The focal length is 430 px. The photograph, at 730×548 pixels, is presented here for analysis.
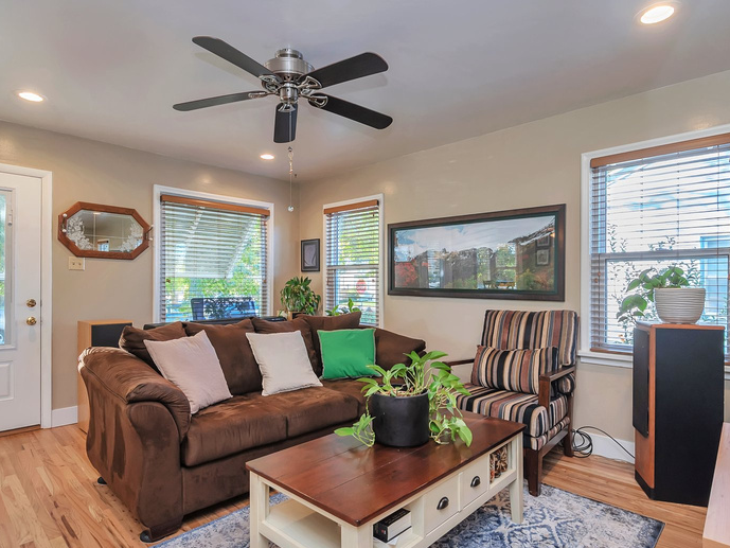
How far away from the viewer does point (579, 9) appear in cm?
208

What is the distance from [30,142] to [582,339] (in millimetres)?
4631

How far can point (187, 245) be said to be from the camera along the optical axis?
177 inches

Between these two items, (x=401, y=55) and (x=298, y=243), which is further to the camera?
(x=298, y=243)

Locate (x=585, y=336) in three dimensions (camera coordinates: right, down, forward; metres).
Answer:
(1.61, 0.46, 3.22)

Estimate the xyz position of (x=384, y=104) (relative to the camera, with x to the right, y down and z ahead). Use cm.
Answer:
(13, -121, 314)

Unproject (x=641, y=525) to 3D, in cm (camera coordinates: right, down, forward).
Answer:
(139, 127, 220)

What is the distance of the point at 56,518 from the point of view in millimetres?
2154

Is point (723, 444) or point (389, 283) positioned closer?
point (723, 444)

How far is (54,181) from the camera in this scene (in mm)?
3619

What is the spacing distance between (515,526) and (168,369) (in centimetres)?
206

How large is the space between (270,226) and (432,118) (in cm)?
253

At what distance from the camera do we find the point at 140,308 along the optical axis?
13.5 feet

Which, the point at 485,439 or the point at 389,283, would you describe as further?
the point at 389,283

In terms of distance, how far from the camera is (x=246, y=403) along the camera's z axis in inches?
104

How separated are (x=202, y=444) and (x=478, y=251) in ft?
8.77

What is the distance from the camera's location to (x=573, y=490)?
2.58 m

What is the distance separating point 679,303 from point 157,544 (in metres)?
3.01

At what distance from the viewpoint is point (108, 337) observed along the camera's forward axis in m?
3.49

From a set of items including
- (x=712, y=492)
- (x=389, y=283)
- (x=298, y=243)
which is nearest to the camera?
(x=712, y=492)

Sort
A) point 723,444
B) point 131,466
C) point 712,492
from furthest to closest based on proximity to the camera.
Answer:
point 131,466 > point 723,444 > point 712,492

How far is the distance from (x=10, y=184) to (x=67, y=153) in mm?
515

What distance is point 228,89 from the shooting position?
2876 millimetres
